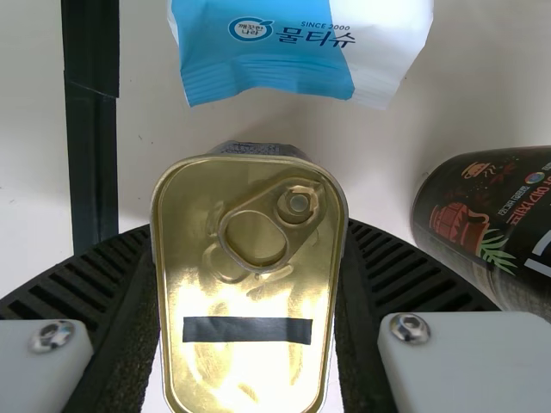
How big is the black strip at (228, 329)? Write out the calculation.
True size ≈ 3.7 cm
Opposite edges: (183, 328), (311, 331)
Apparent size = √((311 - 183)² + (331 - 328)²) = 128 px
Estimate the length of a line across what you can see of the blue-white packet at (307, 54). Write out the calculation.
True size ≈ 7.8 cm
Opposite edges: (180, 54), (417, 54)
Apparent size = 417 - 180 = 237 px
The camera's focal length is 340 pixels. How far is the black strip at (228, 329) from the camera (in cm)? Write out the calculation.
Distance = focal length × true size / apparent size = 340 × 3.7 / 128 = 9.8 cm
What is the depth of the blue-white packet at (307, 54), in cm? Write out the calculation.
Distance = focal length × true size / apparent size = 340 × 7.8 / 237 = 11.2 cm
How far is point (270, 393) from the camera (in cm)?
10.2
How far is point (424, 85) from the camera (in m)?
0.157
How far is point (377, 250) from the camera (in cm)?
9.8
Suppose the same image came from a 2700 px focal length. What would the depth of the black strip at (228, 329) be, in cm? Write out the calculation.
Distance = focal length × true size / apparent size = 2700 × 3.7 / 128 = 78.0 cm
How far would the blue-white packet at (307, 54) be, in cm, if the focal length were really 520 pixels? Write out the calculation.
Distance = focal length × true size / apparent size = 520 × 7.8 / 237 = 17.1 cm
